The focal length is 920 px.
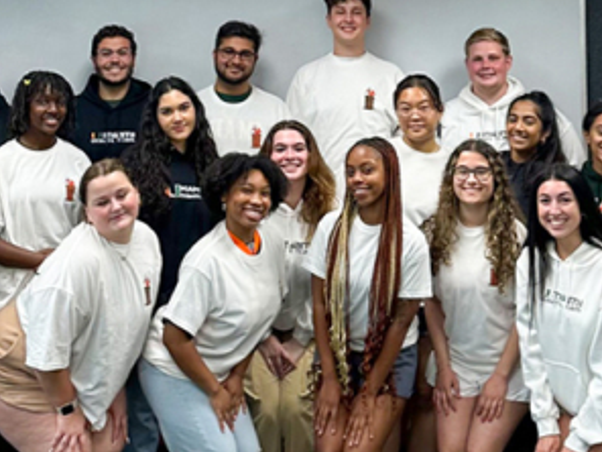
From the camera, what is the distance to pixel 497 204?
273 centimetres

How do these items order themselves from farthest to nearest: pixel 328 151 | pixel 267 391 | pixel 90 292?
pixel 328 151, pixel 267 391, pixel 90 292

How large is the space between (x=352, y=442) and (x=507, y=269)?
0.68 m

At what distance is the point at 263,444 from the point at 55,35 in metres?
1.99

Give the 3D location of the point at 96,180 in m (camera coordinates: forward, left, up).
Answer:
(2.44, 0.54, 0.12)

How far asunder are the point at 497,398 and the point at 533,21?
184 centimetres

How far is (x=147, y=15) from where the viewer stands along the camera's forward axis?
3.89 metres

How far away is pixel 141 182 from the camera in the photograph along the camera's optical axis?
9.49 feet

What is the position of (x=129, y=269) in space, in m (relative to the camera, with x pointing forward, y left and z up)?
(2.52, 0.47, -0.12)

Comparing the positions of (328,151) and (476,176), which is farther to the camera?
(328,151)

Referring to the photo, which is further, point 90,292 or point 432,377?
point 432,377

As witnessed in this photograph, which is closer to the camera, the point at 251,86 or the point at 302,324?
the point at 302,324

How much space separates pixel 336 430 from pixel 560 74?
193 centimetres

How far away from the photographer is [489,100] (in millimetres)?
3504

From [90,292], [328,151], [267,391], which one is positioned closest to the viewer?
[90,292]

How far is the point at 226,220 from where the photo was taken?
2.66 meters

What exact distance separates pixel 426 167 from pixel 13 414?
1.50 metres

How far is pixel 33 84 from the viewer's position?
9.89 feet

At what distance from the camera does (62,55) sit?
12.7 feet

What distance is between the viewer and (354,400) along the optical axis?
277 cm

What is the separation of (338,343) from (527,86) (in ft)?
5.57

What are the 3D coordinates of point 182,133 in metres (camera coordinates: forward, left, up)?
(2.96, 0.38, 0.30)

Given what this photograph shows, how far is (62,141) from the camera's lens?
3118 mm
